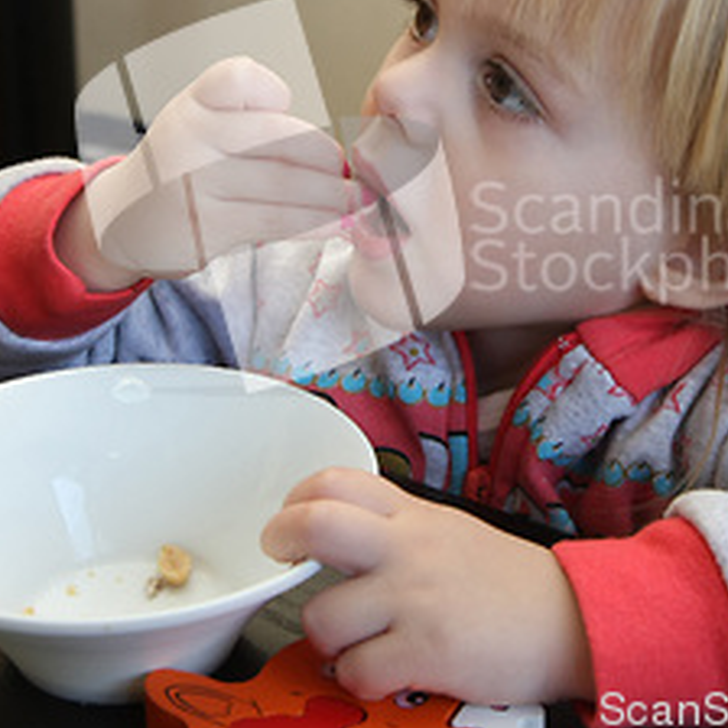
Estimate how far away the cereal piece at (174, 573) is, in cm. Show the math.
Opposite edges: (170, 544), (170, 592)
Actual span ~ 2.0 cm
Span in the image = 592 - 544 = 48 px
Focal length ~ 1440 px
Distance = focal length * actual span / span in the image = 1440 * 2.0 / 48 = 60.0 cm
